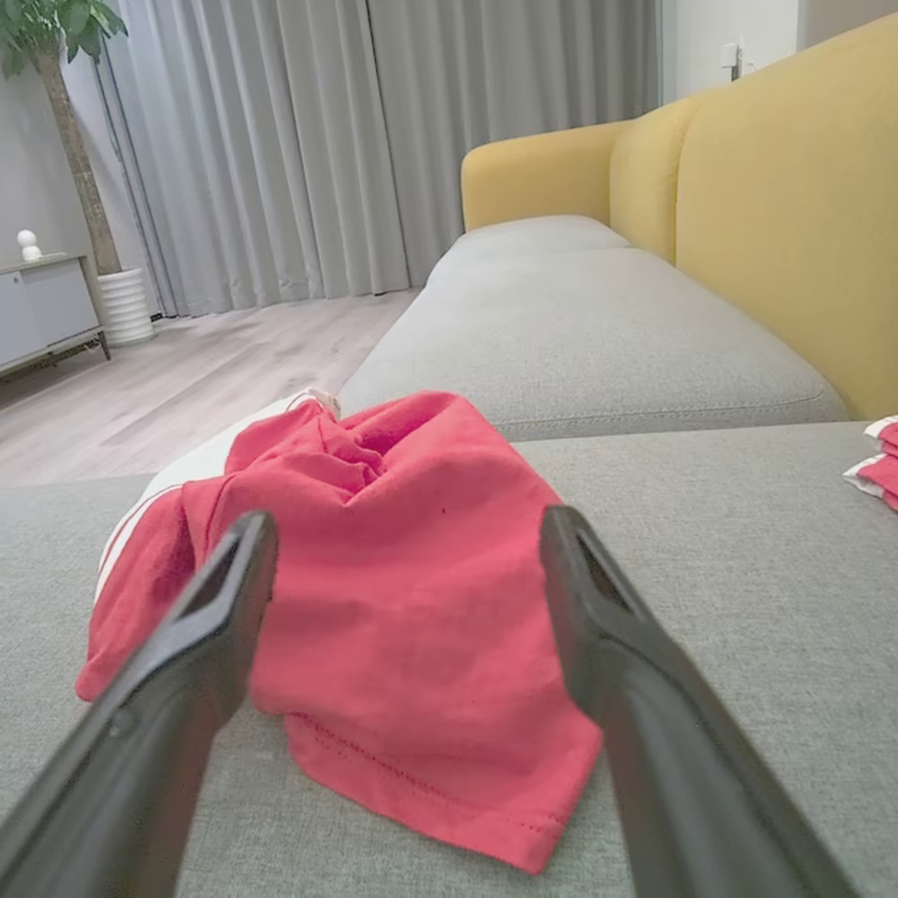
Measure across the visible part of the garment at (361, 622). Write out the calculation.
Physical size ≈ 17.2 cm
Endpoints: (303, 770), (453, 393)
Size in the image = √((453 - 303)² + (770 - 393)²) = 406 px
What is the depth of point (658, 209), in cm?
158.4
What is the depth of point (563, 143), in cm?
256.6
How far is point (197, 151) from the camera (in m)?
3.706
